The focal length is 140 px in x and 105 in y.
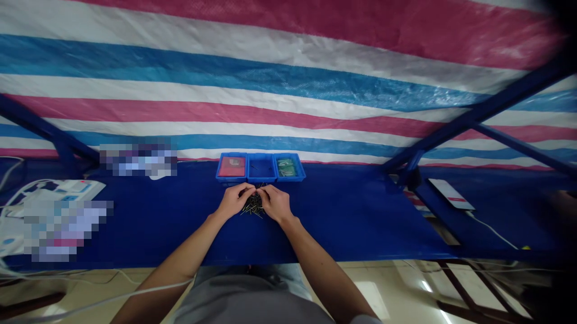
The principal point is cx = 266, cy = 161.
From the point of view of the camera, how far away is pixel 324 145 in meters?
0.532

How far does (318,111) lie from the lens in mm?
389

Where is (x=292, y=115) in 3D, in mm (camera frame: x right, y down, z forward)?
(75, -177, 412)

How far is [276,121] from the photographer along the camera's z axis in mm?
447

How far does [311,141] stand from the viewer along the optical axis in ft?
1.720

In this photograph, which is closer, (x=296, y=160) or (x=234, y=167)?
(x=234, y=167)

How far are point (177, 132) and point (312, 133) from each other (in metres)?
0.442

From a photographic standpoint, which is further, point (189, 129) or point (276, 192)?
point (189, 129)

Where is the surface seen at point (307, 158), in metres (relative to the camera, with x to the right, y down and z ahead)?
(0.170, -0.019, 0.586)

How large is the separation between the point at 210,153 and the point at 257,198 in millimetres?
288

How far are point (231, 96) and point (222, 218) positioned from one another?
0.417 meters

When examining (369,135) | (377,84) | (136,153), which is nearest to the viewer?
(377,84)

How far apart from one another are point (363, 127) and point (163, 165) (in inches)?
26.28

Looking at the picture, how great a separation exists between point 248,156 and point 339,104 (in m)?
0.347

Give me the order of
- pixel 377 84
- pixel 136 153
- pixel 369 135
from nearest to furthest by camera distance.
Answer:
1. pixel 377 84
2. pixel 136 153
3. pixel 369 135

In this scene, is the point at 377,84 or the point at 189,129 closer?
the point at 377,84

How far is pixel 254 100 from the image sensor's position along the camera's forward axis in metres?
0.378

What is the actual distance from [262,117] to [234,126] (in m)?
0.098

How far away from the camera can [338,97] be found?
0.357 metres

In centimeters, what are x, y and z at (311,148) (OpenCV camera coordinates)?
(17.4, -6.6, 54.9)

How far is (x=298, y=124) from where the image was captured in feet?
1.494

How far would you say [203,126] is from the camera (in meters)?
0.447

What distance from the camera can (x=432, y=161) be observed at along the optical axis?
601mm
